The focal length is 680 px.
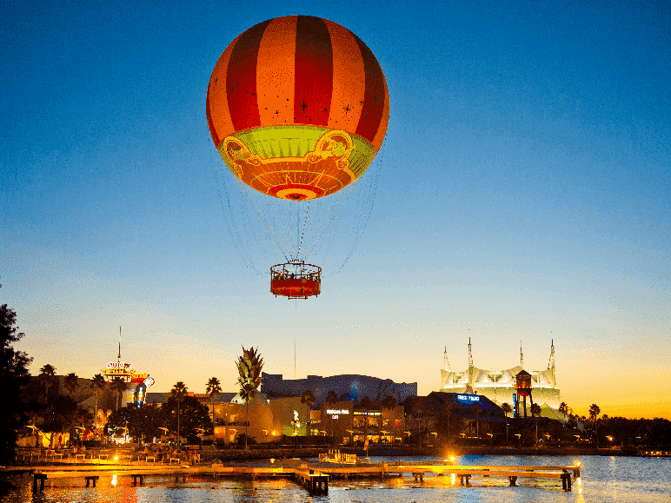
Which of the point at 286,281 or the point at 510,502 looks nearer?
the point at 286,281

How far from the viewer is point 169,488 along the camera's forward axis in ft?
191

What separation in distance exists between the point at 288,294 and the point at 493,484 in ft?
141

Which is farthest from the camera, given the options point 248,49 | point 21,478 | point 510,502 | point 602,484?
point 602,484

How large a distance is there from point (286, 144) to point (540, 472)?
4619 cm

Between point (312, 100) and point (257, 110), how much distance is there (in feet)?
7.67

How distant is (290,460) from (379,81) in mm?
53587

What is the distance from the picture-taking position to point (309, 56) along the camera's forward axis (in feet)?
89.2

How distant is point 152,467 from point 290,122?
3961cm

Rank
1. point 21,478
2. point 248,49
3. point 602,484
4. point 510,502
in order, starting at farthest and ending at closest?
point 602,484, point 21,478, point 510,502, point 248,49

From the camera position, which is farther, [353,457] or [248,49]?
[353,457]

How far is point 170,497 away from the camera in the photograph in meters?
52.1

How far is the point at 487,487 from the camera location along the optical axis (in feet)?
204

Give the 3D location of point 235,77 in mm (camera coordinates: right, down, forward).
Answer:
(-4134, -7165, 28056)

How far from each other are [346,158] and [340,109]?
7.92 ft

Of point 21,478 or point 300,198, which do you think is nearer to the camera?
point 300,198

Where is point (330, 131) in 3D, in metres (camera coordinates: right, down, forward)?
(-0.20, -4.99, 28.30)

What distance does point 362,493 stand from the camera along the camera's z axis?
180 ft

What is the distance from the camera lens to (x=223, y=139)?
97.8 feet

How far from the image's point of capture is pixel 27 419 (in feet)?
87.8

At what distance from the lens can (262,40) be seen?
27.8 m

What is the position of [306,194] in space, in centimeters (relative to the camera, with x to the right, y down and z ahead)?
(-136, -269, 3181)

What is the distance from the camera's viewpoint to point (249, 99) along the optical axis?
91.6ft
